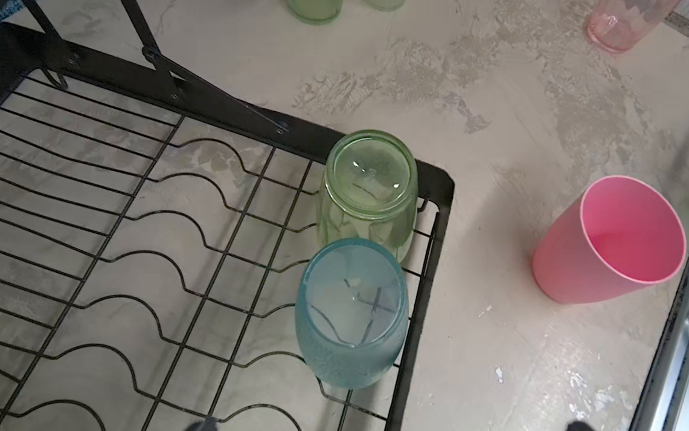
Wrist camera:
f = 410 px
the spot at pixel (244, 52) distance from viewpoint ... 456 millimetres.
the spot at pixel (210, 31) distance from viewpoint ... 466 millimetres.
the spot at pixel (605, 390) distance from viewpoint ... 325 millimetres.
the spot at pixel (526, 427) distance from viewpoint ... 314 millimetres.
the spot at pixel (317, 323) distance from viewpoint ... 214 millimetres.
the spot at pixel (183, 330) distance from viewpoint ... 320 millimetres.
